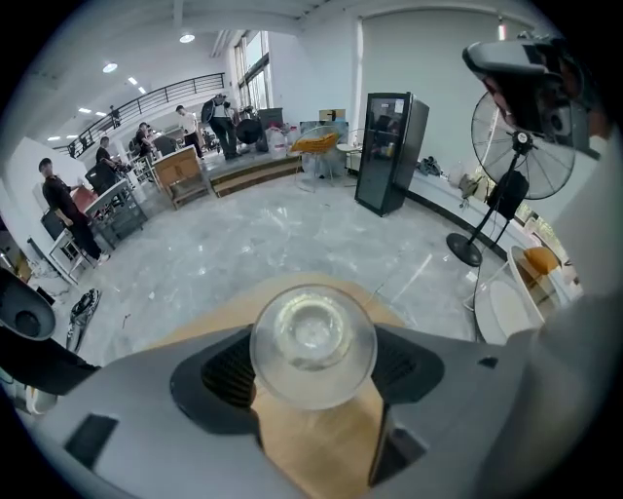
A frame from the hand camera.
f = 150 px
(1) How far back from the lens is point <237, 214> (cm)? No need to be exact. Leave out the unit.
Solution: 151
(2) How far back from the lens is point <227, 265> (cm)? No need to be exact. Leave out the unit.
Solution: 102
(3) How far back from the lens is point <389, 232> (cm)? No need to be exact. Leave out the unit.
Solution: 124
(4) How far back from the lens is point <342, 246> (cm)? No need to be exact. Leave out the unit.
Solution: 113
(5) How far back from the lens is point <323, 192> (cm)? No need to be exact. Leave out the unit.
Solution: 182
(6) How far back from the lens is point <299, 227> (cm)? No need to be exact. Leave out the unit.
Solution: 130
